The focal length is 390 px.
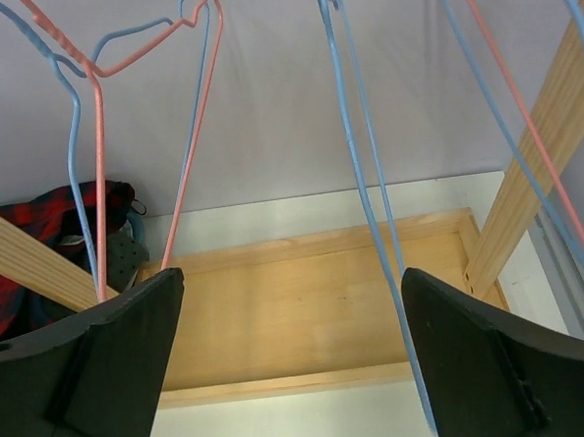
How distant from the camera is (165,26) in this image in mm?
458

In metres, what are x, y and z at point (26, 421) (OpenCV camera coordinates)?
(-0.045, 0.034, 0.063)

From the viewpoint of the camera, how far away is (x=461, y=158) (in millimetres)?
663

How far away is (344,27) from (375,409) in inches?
19.69

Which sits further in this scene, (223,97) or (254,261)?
(254,261)

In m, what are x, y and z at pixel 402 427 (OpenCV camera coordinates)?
(0.149, 0.281, 0.505)

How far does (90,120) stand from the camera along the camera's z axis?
0.57 metres

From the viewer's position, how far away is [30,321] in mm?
433

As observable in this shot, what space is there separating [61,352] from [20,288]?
47.6 centimetres

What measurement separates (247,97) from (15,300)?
0.39m

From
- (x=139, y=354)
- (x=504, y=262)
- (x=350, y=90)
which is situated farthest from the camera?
(x=350, y=90)

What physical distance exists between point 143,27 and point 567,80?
1.422ft

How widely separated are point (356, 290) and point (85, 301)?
0.39 metres

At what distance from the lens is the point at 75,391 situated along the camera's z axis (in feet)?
0.25

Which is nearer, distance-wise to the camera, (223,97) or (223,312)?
(223,97)

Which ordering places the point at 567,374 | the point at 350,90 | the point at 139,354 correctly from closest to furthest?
the point at 567,374
the point at 139,354
the point at 350,90

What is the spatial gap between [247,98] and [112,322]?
49.6cm

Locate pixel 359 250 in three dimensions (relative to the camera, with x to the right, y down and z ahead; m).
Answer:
(0.115, 0.056, 0.655)

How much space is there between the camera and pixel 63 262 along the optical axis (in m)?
0.45

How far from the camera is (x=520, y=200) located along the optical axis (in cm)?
36.8

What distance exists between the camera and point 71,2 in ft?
1.42

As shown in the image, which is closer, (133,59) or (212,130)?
(133,59)

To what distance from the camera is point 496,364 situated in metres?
0.08
